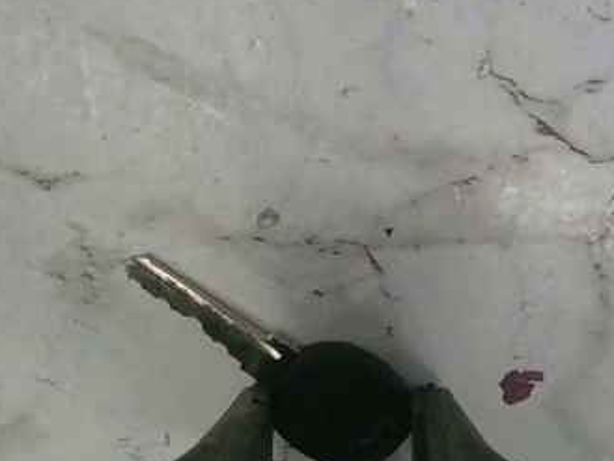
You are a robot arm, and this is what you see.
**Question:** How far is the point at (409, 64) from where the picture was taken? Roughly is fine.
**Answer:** It's 12 cm away.

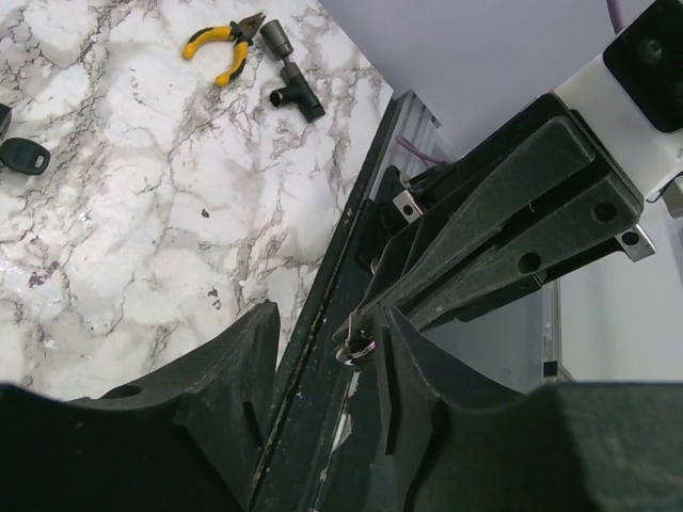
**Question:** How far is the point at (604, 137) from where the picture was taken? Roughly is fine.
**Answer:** It's 17 cm away.

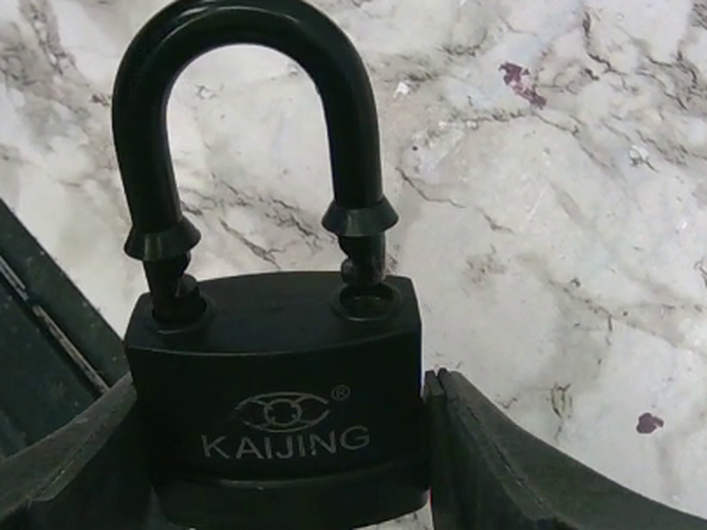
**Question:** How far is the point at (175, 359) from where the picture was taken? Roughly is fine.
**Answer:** It's 12 cm away.

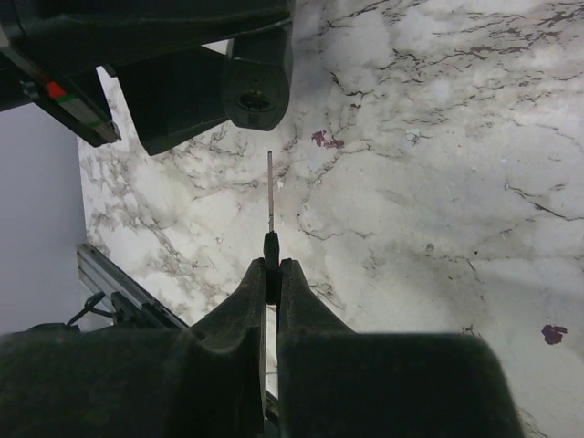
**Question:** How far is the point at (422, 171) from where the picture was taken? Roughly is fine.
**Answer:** It's 18 cm away.

